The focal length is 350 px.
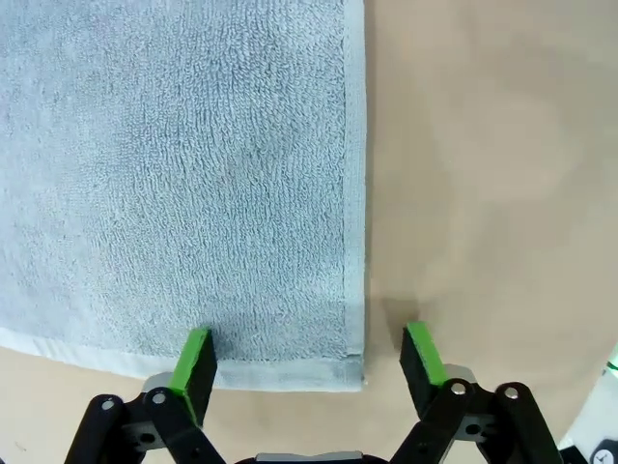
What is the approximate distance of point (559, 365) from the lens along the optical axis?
15.4 cm

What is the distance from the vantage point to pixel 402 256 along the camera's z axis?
131 mm

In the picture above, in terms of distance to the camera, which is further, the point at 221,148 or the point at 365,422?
the point at 365,422

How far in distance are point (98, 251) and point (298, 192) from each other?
9.2cm

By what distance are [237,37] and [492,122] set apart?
0.314 ft

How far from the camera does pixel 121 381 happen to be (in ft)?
0.53

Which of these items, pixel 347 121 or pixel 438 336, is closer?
pixel 347 121

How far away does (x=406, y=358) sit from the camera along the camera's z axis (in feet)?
0.43

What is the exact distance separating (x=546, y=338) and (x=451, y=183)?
10.4 cm

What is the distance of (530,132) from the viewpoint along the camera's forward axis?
0.367 feet

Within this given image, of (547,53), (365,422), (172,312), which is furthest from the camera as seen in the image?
(365,422)

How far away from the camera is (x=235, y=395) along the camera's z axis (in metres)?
0.16

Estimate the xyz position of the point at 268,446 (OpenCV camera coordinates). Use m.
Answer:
(-0.022, 0.118, 0.175)

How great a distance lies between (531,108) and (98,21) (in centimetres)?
17.0

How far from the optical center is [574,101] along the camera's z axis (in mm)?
106

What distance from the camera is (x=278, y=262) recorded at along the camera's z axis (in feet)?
0.44

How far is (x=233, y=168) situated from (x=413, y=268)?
78 millimetres

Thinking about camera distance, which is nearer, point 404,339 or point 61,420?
point 404,339

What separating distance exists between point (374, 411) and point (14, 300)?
0.21 metres

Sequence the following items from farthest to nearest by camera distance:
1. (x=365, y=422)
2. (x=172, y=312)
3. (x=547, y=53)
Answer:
(x=365, y=422) → (x=172, y=312) → (x=547, y=53)

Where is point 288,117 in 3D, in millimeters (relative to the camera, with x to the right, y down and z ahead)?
(-7, -41, 114)

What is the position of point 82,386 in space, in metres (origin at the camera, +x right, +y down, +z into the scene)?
(-0.136, 0.089, 0.167)

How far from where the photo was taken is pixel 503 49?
101mm
